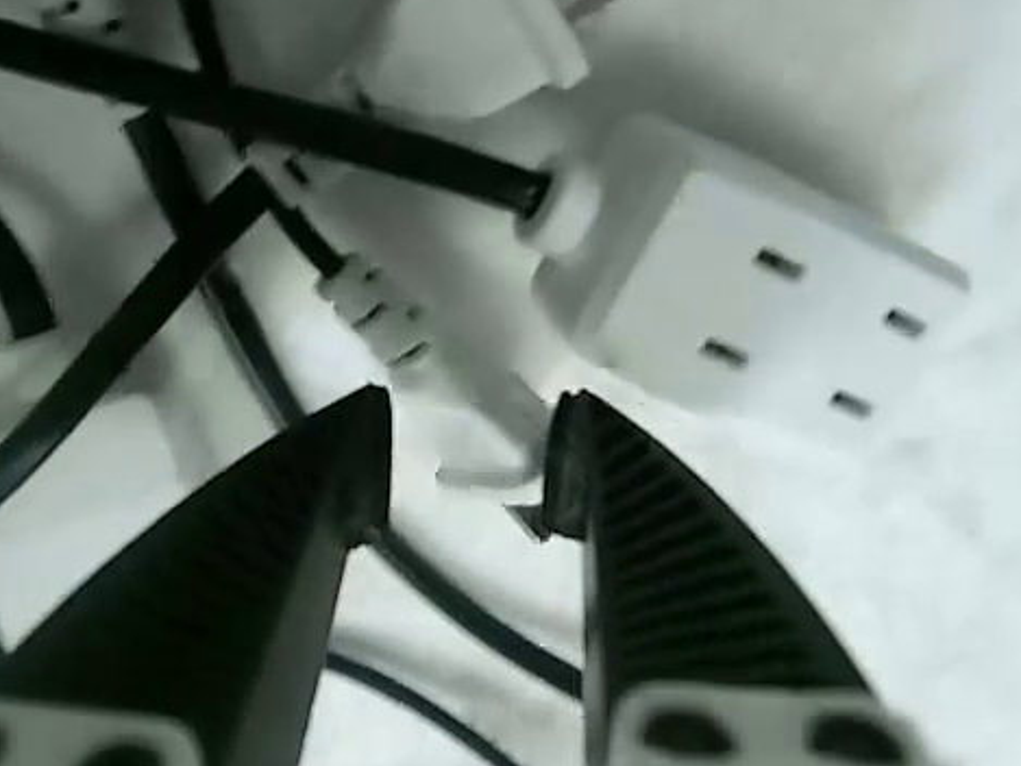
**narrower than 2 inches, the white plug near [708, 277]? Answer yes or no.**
Yes

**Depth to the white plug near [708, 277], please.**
About 4.8 inches

